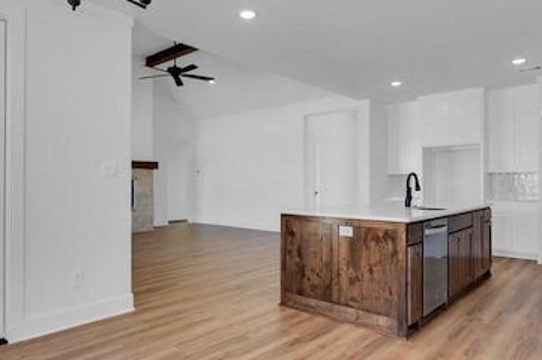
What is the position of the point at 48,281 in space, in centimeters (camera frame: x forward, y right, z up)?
(300, -171, -78)

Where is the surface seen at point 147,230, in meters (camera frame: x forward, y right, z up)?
(9.01, -2.83, -1.14)

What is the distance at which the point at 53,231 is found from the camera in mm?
3040

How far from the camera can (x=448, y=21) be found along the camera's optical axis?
3676 millimetres

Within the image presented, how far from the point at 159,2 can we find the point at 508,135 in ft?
17.8

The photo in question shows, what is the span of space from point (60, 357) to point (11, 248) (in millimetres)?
867

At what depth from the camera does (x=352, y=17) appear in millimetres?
3569

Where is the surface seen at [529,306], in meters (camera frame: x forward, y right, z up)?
(3.83, 2.39, -1.18)

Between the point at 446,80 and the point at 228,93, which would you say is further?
the point at 228,93

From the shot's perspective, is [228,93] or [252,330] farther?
[228,93]

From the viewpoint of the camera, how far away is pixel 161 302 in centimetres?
380

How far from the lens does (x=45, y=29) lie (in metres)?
3.01

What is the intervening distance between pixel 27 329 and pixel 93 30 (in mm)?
2410

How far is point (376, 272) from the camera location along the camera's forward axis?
10.5 ft

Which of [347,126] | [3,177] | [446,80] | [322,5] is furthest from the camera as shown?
[347,126]

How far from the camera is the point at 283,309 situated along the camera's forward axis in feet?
11.9

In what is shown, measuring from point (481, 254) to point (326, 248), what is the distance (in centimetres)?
220

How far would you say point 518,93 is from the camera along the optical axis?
6.07 meters

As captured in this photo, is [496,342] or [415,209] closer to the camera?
[496,342]

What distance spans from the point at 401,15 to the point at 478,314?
2.71m

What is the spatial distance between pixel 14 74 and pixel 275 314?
281 centimetres

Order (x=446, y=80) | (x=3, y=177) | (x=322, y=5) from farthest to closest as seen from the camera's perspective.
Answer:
1. (x=446, y=80)
2. (x=322, y=5)
3. (x=3, y=177)

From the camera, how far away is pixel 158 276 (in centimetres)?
479
